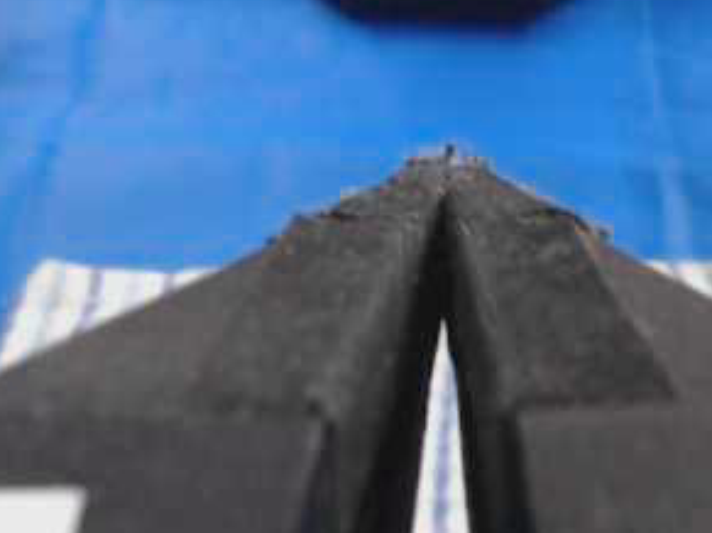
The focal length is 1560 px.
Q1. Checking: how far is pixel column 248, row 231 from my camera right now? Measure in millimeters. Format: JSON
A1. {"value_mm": 605}

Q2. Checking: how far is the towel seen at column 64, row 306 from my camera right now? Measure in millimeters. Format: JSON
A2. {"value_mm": 145}

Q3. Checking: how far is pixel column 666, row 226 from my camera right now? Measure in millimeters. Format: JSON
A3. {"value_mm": 616}

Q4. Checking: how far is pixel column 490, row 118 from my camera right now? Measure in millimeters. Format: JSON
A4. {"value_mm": 673}

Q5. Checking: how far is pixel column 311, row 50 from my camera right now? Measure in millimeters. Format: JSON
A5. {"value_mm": 716}

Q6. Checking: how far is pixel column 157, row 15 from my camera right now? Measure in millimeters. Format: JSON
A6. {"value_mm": 737}

